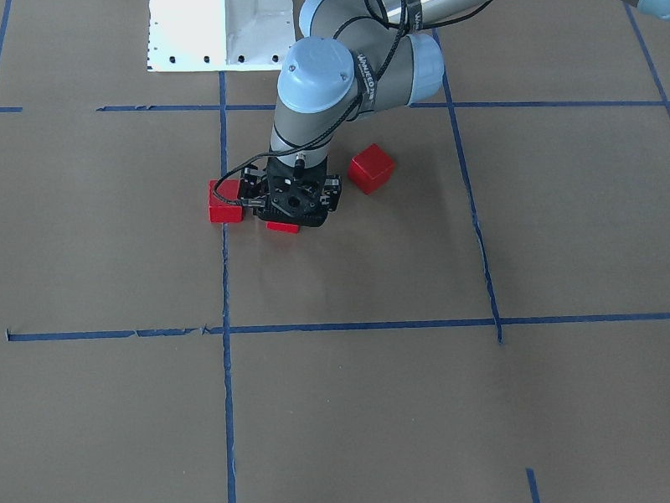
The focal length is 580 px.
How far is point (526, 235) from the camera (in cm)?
92.0
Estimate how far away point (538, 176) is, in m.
0.968
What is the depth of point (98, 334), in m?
0.824
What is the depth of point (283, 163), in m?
0.723
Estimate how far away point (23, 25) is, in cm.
105.1
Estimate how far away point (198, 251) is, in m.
0.881
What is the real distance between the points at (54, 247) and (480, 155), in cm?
70.6
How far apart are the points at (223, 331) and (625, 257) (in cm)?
64.3
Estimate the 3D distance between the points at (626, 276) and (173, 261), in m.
0.697
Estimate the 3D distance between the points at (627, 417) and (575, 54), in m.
0.665
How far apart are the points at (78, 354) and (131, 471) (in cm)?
17.8
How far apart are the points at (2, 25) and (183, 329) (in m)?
0.670
